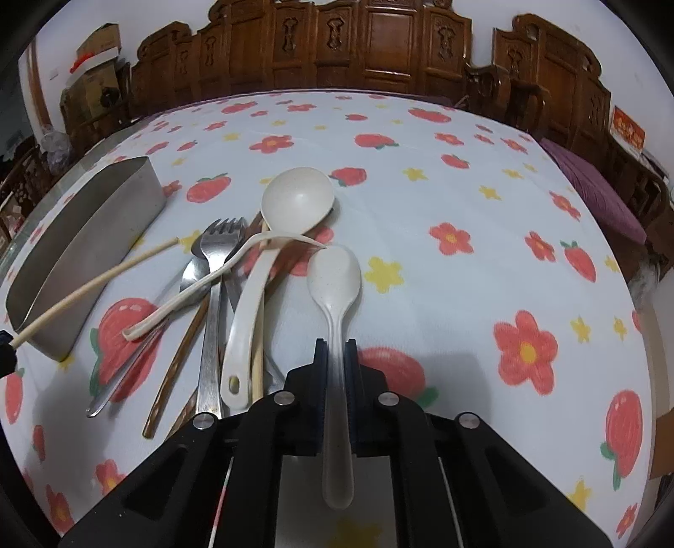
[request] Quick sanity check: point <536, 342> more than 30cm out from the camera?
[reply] no
